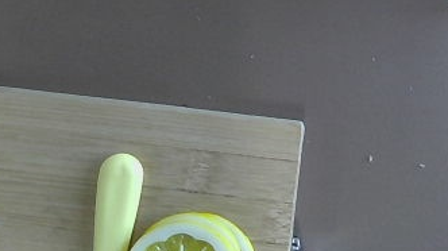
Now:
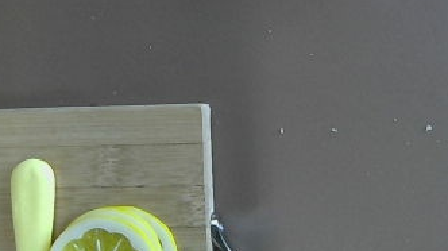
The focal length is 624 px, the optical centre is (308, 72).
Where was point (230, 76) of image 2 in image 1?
[327, 97]
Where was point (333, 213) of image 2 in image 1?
[408, 247]
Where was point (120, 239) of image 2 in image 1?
[205, 247]
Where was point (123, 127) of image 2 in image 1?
[219, 134]
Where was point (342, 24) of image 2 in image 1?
[445, 64]
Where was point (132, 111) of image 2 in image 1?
[231, 119]
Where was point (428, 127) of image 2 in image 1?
out of view
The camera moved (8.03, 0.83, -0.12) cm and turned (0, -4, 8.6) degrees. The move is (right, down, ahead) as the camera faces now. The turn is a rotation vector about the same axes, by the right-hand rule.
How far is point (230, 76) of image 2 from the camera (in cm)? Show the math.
Same point in image 1: (327, 97)
Lens distortion: small
Without the rotation = (327, 97) rotated by (0, 4, -8.6) degrees = (374, 91)
Parallax in x = 374 − 230 = 144 px
Pixels from centre = 374 − 308 = 66 px
Depth = (focal length × move right − pixels from centre × move ahead) / parallax = (624 × 8.03 − 66 × (-0.12)) / 144 = (5010.72 − (-7.92)) / 144 = 5018.64 / 144 = 34.9 cm
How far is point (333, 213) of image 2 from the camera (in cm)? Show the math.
Same point in image 1: (408, 247)
Lens distortion: small
Without the rotation = (408, 247) rotated by (0, 4, -8.6) degrees = (479, 229)
Parallax in x = 479 − 333 = 146 px
Pixels from centre = 479 − 308 = 171 px
Depth = (focal length × move right − pixels from centre × move ahead) / parallax = (624 × 8.03 − 171 × (-0.12)) / 146 = (5010.72 − (-20.52)) / 146 = 5031.24 / 146 = 34.5 cm
